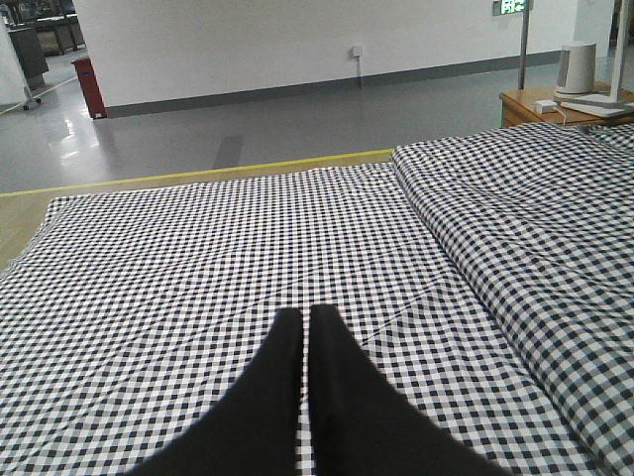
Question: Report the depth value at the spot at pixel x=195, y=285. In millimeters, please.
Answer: Roughly 1009 mm.

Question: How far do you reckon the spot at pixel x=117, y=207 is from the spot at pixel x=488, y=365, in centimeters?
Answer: Roughly 112.5 cm.

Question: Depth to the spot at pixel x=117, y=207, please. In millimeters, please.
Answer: Roughly 1441 mm.

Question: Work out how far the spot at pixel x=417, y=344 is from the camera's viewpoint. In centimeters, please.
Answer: Roughly 75.8 cm.

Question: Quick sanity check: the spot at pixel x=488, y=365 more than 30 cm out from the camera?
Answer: Yes.

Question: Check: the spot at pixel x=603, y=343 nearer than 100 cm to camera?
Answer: Yes.

